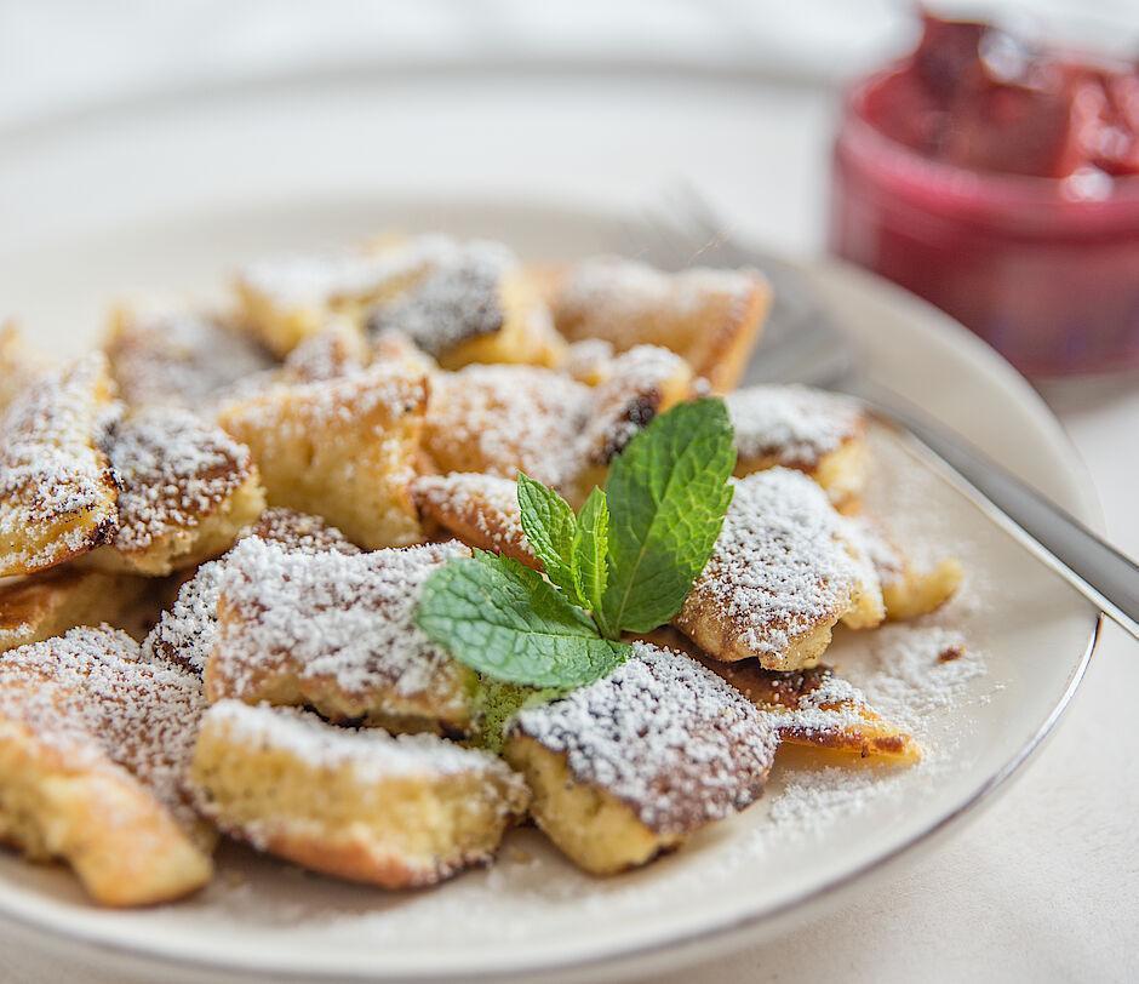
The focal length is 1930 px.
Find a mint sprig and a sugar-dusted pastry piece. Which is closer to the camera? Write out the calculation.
Mint sprig: at (593, 561), depth ≈ 32.0 cm
Sugar-dusted pastry piece: at (351, 795), depth ≈ 28.3 cm
Comparison: 28.3 < 32.0
Closer: sugar-dusted pastry piece
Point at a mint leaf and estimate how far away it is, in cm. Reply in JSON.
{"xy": [665, 513], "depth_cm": 32.9}
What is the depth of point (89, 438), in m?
0.341
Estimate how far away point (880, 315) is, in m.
0.438
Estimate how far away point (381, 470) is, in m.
0.343
